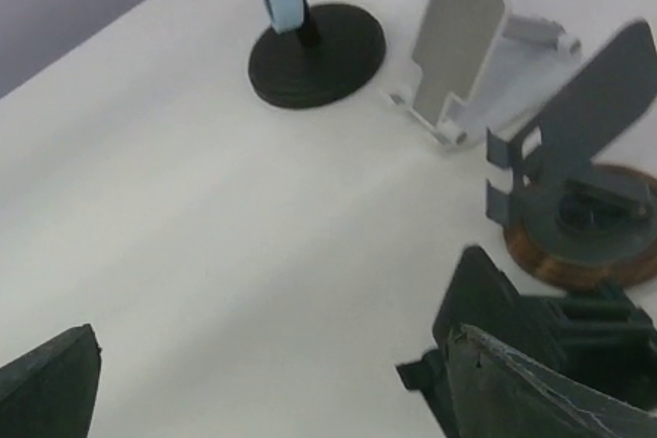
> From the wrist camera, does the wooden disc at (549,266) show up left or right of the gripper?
right
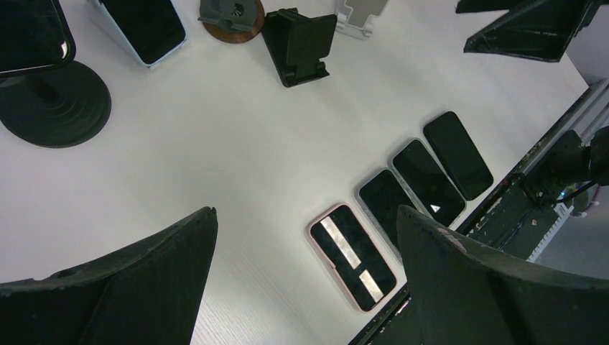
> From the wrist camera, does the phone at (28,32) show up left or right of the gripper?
left
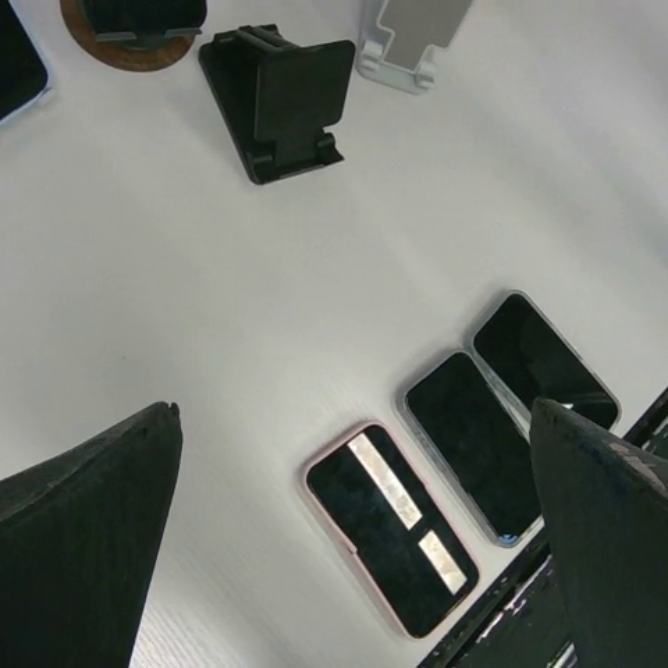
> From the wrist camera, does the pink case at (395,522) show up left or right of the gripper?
right
